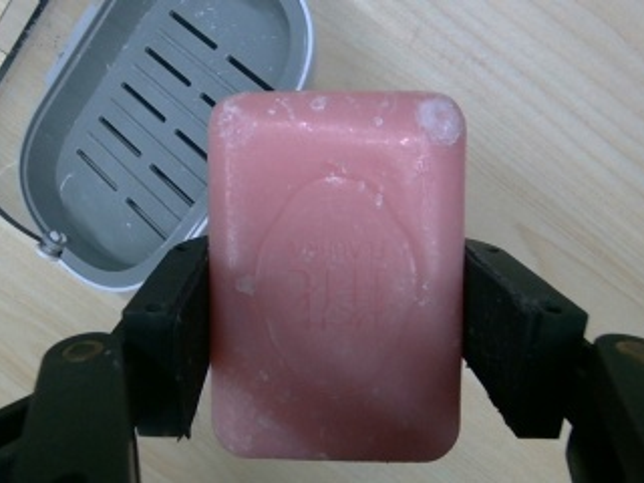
- How much distance separates the camera from the pink soap at column 335, row 272 in m? Reply in plain English.
- 0.075 m from the camera.
- How far off is the dish at column 141, row 129 from whoever took this picture in m? Reply in plain English.
- That's 0.166 m.
- How far does the point at column 101, row 325 lie from the point of view of this shot in m? Reply in plain English.
- The depth is 0.214 m.
